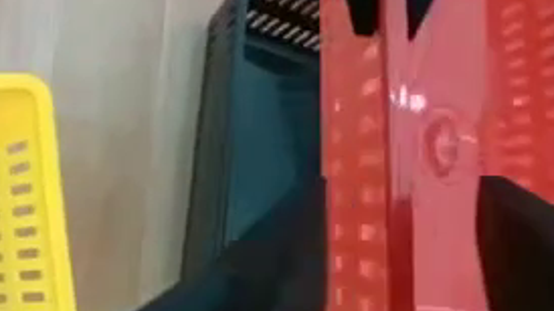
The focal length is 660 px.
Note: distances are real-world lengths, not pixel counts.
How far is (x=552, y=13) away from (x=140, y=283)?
0.19 meters

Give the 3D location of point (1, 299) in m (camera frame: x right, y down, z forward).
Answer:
(-0.091, 0.047, 0.231)

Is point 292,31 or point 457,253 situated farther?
point 292,31

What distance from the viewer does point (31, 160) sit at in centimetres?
21.4

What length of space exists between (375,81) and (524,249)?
0.05 meters

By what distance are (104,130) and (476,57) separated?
0.16 m

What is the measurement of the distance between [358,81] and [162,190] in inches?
6.98

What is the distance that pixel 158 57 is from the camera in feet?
0.98

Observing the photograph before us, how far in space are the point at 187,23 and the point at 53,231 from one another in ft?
0.45

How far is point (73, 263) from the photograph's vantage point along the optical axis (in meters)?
0.27

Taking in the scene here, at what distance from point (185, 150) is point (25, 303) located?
0.336 feet

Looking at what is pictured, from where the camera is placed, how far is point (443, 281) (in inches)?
6.95

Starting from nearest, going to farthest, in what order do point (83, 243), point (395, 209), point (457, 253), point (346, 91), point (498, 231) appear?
point (498, 231) → point (395, 209) → point (346, 91) → point (457, 253) → point (83, 243)

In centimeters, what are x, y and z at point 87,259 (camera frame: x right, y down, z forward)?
(-7.3, 4.0, 26.9)

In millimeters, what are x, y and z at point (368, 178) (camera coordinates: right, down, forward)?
(18, 4, 125)

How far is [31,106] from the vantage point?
21.1cm

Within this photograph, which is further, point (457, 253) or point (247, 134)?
point (247, 134)

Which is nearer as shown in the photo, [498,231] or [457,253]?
[498,231]

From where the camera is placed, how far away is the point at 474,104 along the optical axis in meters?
0.19

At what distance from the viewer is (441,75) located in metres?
0.18

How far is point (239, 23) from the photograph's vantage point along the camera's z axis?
0.888 ft

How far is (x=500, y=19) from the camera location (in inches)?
7.55

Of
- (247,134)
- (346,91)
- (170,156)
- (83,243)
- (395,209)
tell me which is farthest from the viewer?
(247,134)
